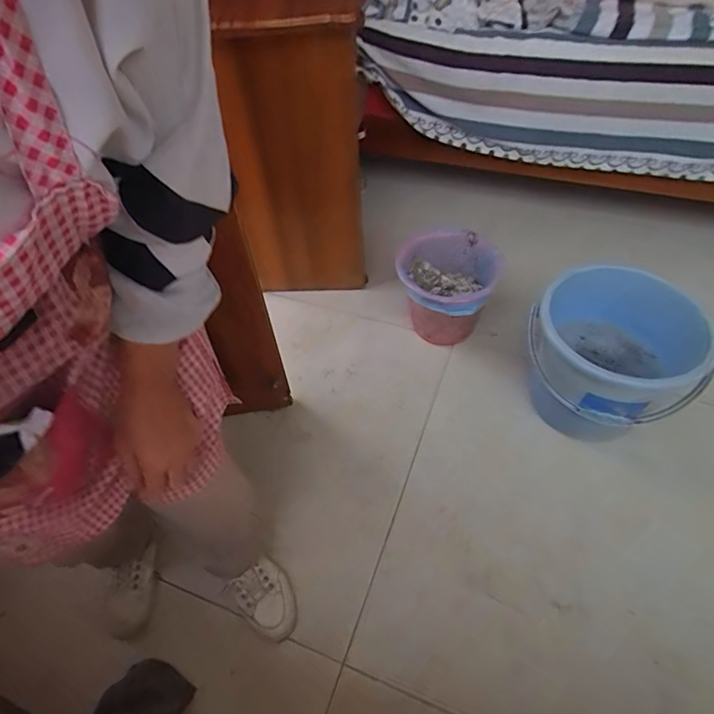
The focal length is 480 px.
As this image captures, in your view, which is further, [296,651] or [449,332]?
[449,332]

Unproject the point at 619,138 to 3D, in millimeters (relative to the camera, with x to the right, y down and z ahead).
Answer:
(676, -562, 1229)

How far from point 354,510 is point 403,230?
115.4 cm

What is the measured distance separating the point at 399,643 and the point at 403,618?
0.138 ft

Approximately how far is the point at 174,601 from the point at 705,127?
62.69 inches

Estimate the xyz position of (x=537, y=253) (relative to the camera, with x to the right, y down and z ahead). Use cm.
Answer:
(65.0, -37.3, 172.2)

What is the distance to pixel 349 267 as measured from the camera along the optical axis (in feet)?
4.663

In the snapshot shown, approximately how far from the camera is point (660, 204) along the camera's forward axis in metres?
1.438

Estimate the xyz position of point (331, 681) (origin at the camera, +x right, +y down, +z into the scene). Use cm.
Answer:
(-4.5, 57.0, 83.8)

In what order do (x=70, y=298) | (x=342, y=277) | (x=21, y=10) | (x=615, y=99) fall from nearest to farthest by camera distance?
(x=21, y=10)
(x=70, y=298)
(x=615, y=99)
(x=342, y=277)

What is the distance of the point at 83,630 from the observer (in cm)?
90.6

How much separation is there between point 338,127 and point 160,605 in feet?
3.632

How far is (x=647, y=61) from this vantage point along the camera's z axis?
3.299 ft

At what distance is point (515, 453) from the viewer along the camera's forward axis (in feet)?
3.692

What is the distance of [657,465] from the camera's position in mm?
1218

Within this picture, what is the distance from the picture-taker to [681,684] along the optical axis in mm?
798

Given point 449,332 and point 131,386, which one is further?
point 449,332

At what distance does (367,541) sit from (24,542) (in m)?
0.611

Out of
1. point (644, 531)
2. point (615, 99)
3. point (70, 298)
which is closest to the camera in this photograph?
point (70, 298)

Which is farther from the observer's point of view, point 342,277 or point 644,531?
point 342,277

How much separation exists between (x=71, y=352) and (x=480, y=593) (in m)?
0.824

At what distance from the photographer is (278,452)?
1123mm

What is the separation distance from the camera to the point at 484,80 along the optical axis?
1070 mm
